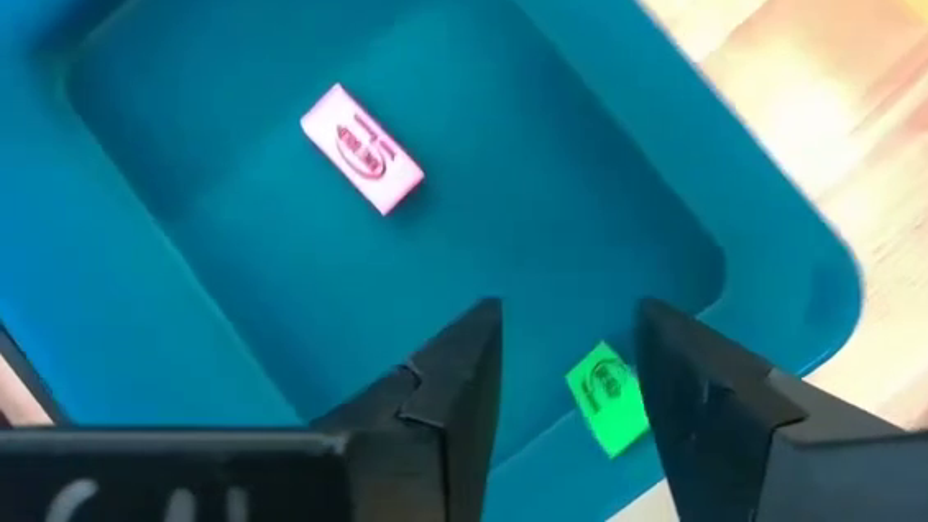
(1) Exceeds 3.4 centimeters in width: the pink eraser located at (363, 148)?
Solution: no
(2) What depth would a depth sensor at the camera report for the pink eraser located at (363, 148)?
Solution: The image puts the pink eraser located at (363, 148) at a depth of 19.4 centimeters.
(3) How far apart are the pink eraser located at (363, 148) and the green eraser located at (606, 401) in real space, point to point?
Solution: The distance of the pink eraser located at (363, 148) from the green eraser located at (606, 401) is about 12.2 centimeters.
